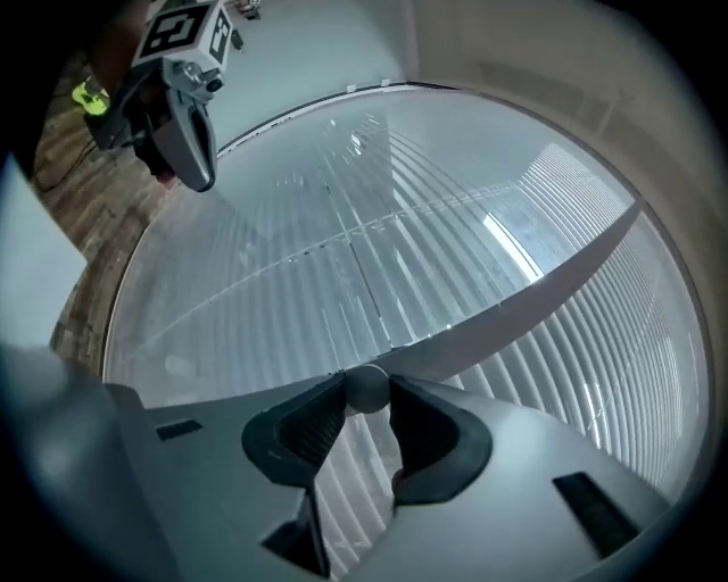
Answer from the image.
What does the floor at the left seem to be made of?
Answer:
wood or wood-look planks
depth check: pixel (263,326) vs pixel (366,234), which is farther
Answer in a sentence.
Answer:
It's pixel (366,234).
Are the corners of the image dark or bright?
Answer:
dark
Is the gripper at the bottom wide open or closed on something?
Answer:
closed on something
